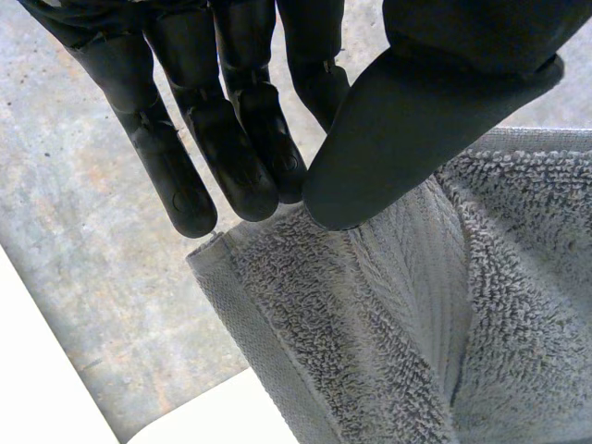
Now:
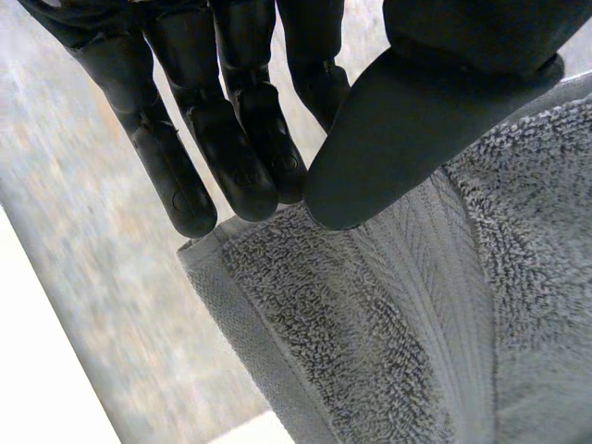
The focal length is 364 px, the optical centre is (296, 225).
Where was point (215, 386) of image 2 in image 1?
[192, 342]
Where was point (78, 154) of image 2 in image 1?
[32, 93]
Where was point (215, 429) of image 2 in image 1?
[193, 386]
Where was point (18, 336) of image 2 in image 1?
out of view
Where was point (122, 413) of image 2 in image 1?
[94, 370]
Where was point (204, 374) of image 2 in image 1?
[181, 329]
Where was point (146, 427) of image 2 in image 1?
[121, 385]
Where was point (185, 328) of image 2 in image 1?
[159, 283]
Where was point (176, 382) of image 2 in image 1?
[150, 338]
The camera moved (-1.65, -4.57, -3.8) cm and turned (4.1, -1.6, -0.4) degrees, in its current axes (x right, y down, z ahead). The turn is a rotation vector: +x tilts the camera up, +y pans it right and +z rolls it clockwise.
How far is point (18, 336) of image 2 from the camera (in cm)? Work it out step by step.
In image 1: out of view, so can't triangulate
Depth ≈ 59.2 cm
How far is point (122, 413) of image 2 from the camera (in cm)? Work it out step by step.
In image 1: (94, 370)
Lens distortion: small
Corrected for the turn = (94, 370) rotated by (-4.1, 1.6, 0.4) degrees = (100, 397)
Shift in x = 100 - 122 = -22 px
Pixels from centre = 100 - 296 = -196 px
Depth = (focal length × move right - pixels from centre × move ahead) / shift = (364 × (-1.65) - (-196) × (-3.8)) / (-22) = (-600.6 - 744.8) / (-22) = -1345.4 / (-22) = 61.2 cm
